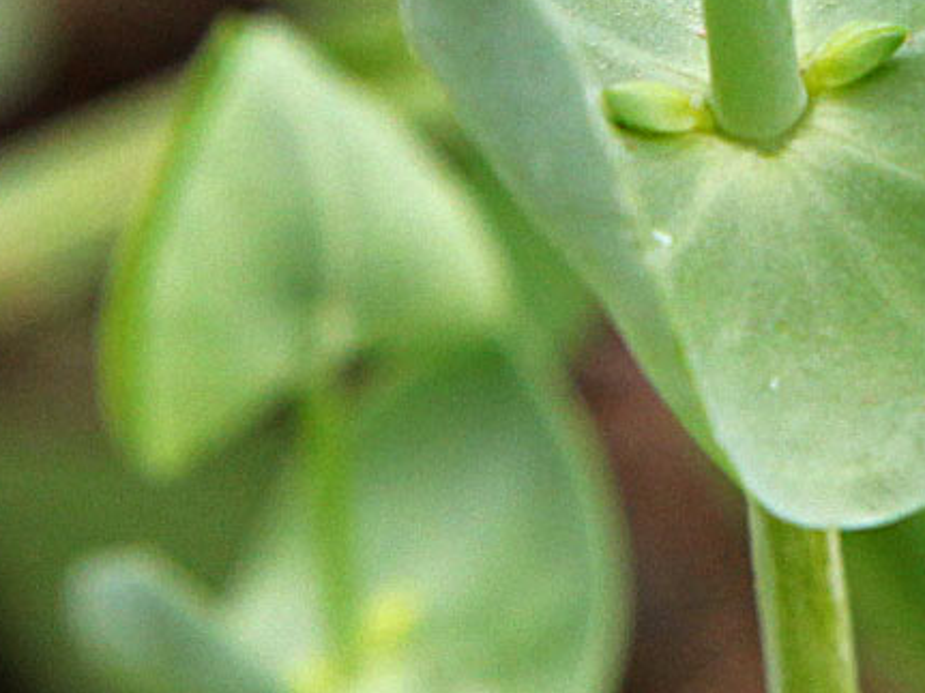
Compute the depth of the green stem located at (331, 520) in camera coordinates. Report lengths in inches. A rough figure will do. 5in.
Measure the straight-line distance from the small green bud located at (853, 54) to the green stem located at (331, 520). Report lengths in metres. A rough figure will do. 0.05m.
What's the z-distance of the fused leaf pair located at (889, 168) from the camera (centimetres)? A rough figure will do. 9cm.
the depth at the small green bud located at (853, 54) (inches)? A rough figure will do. 4in.
